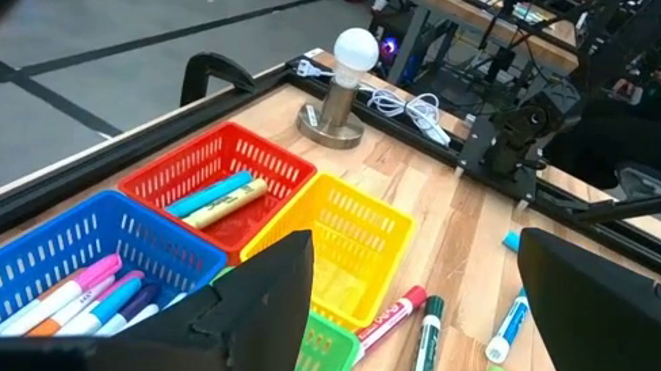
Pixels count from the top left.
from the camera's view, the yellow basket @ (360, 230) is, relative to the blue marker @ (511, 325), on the left.
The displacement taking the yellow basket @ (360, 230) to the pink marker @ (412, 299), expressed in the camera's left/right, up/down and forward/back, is 51mm right, 60mm down and 47mm back.
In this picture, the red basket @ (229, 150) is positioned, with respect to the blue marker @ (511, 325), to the left.
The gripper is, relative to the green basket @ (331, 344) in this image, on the right.
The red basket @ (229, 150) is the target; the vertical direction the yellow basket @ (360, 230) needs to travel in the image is up.
